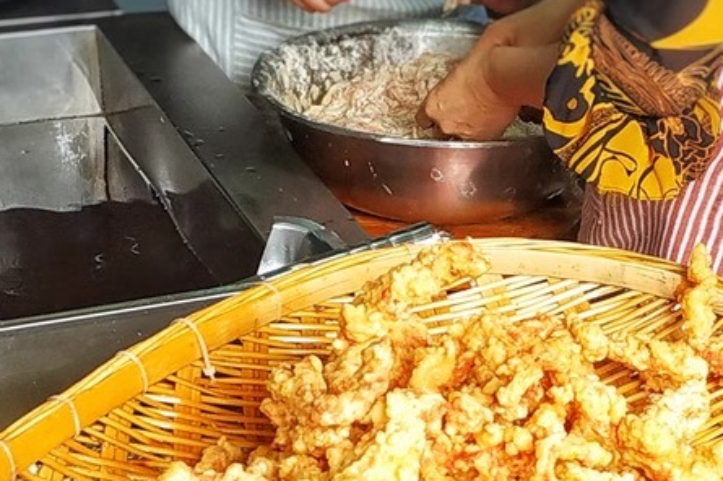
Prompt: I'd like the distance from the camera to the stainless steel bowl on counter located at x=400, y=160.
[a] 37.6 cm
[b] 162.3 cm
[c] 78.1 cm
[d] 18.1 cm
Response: b

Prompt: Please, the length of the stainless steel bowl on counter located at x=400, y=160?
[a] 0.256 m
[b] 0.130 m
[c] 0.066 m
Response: a

